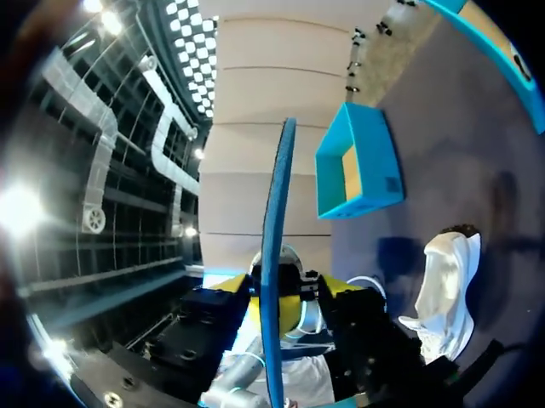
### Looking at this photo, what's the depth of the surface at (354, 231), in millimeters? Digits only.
690

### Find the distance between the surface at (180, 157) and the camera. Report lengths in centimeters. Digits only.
511.8

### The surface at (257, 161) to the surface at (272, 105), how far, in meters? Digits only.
0.826

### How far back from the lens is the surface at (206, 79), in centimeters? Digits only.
395.1

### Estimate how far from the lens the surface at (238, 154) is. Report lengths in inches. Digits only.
75.0

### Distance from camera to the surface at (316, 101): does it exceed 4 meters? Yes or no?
No.

